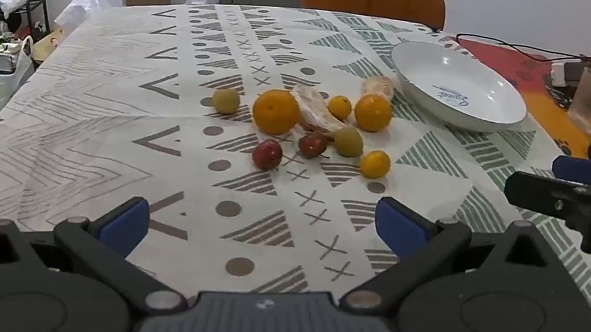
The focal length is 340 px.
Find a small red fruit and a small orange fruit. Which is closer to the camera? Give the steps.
Small red fruit: pixel (268, 152), depth ≈ 27.5 cm
Small orange fruit: pixel (276, 111), depth ≈ 30.5 cm
Depths: 27.5 < 30.5
Closer: small red fruit
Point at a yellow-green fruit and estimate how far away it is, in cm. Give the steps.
Pixel: (348, 140)
Edges: (345, 127), (350, 156)
Apparent size = √((350 - 345)² + (156 - 127)²) = 29 px
Actual size ≈ 2.7 cm
Distance = focal length × actual size / apparent size = 340 × 2.7 / 29 = 31.7 cm
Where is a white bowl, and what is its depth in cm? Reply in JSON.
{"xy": [460, 90], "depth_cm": 43.6}
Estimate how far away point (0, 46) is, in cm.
130.1
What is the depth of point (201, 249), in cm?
21.2
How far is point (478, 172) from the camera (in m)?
0.303
